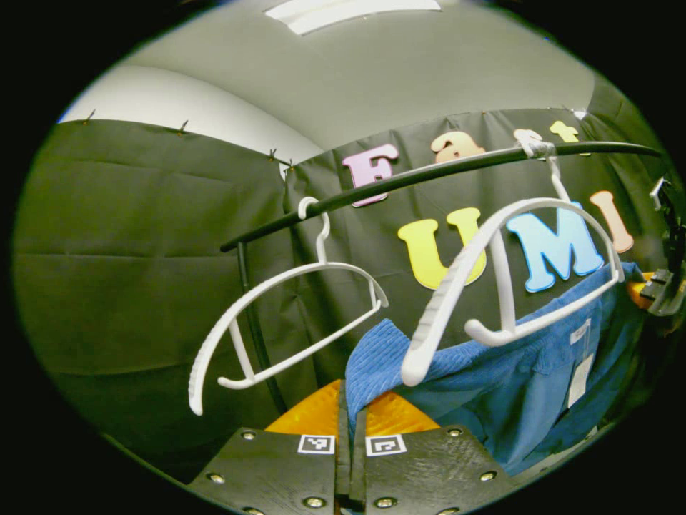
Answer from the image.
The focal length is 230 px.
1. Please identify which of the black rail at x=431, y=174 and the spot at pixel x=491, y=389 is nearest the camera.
The spot at pixel x=491, y=389 is closer to the camera.
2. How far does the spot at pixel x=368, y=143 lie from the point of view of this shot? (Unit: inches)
I'd say 41.2 inches.
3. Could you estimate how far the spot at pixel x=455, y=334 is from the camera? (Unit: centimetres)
The camera is 65.1 centimetres from the spot at pixel x=455, y=334.
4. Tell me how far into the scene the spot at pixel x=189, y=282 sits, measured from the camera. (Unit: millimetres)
The spot at pixel x=189, y=282 sits about 661 millimetres away.
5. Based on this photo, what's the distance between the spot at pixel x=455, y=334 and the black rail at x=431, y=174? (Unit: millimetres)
~645 millimetres
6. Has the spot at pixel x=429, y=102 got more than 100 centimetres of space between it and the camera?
Yes
